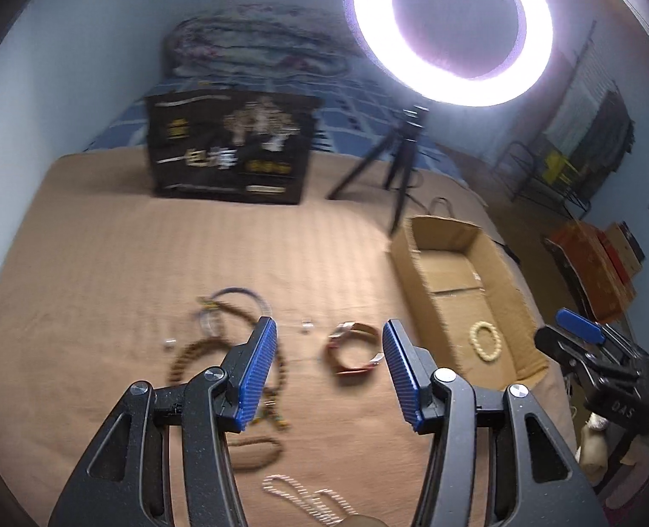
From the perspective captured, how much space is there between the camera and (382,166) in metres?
0.53

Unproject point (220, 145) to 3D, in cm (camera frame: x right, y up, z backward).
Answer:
(-14.0, 15.8, -30.7)

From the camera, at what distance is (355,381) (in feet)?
0.82

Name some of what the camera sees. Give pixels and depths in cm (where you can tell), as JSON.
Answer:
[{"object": "bed", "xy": [114, 266], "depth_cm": 24.6}, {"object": "red-strap watch", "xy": [354, 349], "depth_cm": 27.2}, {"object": "blue bangle", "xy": [237, 297]}, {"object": "long bead necklace", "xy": [185, 359]}]

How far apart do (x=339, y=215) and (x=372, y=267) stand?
0.333 feet

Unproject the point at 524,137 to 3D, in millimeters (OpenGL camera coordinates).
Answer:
(1753, 1091, -1597)

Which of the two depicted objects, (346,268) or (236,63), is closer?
(346,268)

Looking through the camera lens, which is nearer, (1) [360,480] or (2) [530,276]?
(1) [360,480]

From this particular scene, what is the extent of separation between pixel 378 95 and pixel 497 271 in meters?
1.02

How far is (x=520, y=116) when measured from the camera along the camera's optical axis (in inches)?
56.64

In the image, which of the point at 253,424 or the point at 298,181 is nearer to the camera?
the point at 253,424

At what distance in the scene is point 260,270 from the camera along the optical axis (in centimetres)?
30.3

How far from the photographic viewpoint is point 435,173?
58.2cm

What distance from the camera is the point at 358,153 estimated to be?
55.9cm

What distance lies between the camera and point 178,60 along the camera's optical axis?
0.64 meters

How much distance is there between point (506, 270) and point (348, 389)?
0.956ft

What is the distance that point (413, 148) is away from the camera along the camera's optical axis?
1.060 ft

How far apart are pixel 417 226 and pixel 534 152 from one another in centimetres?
190.1
